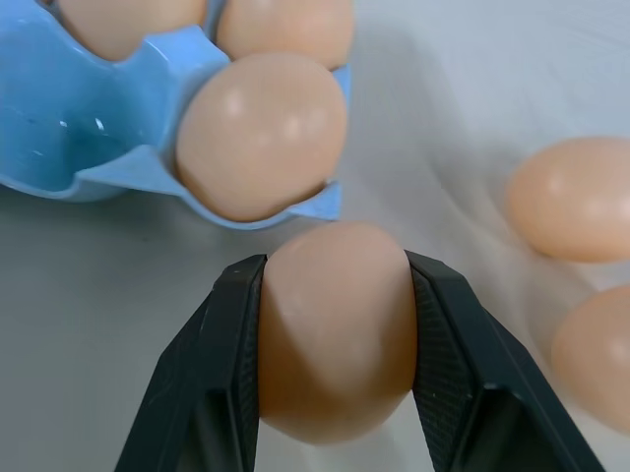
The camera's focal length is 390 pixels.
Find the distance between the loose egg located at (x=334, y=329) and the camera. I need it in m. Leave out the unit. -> 0.072
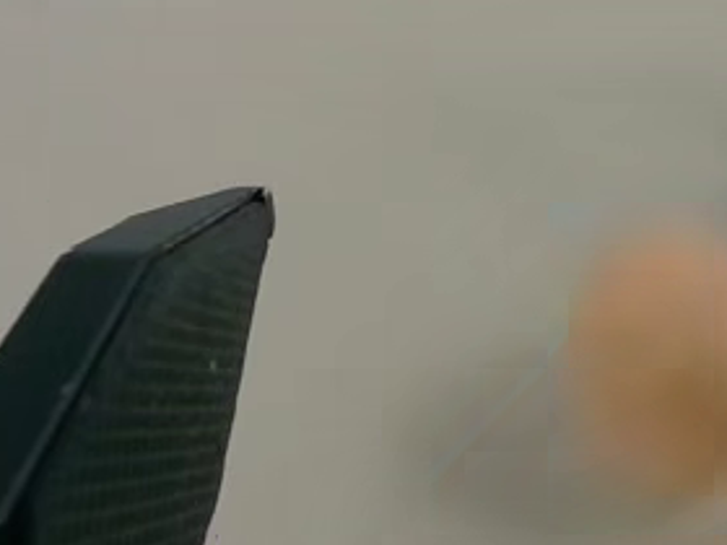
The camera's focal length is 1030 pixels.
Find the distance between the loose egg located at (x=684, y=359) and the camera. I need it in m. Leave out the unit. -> 0.168
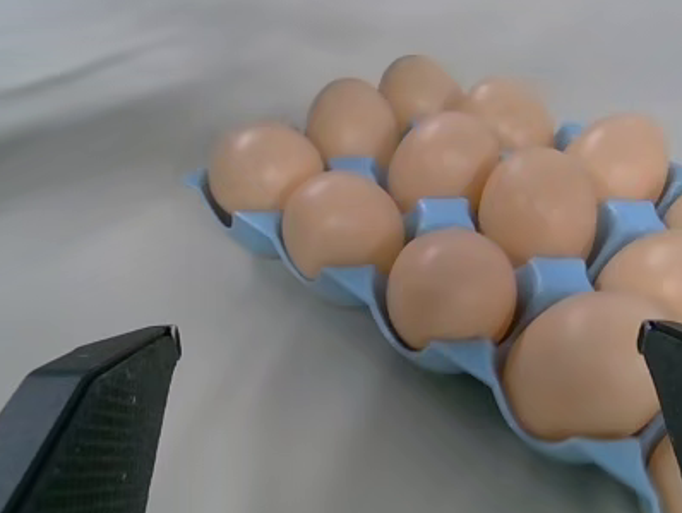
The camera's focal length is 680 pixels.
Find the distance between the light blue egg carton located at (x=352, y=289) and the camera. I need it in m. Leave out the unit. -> 0.208
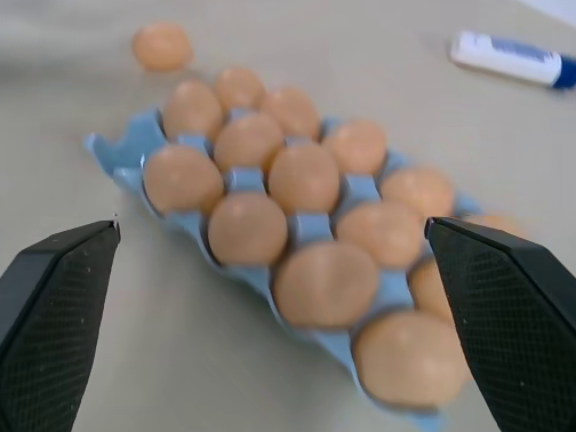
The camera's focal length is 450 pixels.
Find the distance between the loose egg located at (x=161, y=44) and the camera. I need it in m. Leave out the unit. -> 0.364
